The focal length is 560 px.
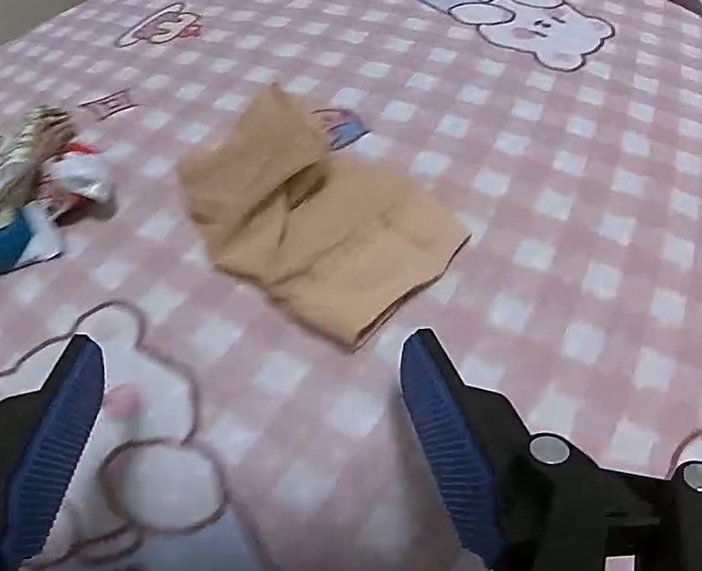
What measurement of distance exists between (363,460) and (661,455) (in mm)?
82

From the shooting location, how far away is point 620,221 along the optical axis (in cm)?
18.0

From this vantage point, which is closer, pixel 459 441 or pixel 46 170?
pixel 459 441

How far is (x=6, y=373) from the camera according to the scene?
0.514 feet

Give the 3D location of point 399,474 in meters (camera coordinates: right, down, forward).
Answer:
(0.013, 0.048, 0.137)

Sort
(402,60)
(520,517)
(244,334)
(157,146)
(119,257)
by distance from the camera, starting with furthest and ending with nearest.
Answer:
(402,60) > (157,146) > (119,257) > (244,334) > (520,517)

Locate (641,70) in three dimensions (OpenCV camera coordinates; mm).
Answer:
(146, -95, 231)

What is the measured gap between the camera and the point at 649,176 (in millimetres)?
190

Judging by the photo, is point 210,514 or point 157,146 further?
point 157,146

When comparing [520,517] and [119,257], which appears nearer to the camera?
[520,517]

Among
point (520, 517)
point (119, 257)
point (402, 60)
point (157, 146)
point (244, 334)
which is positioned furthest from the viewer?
point (402, 60)

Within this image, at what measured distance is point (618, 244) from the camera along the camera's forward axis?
6.84 inches

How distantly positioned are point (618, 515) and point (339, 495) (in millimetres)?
75

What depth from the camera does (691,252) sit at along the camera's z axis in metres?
0.169

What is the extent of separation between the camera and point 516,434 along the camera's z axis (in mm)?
90

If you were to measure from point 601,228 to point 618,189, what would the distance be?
0.022 m

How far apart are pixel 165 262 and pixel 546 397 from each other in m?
0.129

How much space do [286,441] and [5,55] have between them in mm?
323

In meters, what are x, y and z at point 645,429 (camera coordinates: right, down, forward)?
(0.082, 0.042, 0.136)

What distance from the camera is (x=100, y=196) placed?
186 millimetres

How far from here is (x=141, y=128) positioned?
9.06 inches

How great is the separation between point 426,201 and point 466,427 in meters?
0.111

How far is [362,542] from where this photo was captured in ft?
0.416
